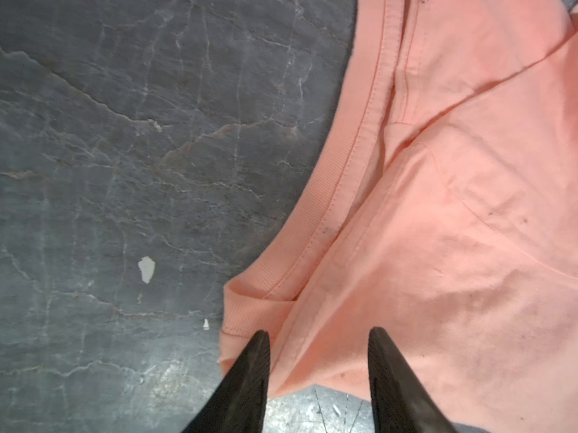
the surface at 42,68 distance from viewpoint = 0.11 m
Distance (the surface at 459,109, the surface at 159,216) = 0.15 m
direct distance the surface at 217,29–the surface at 225,273 = 0.10 m
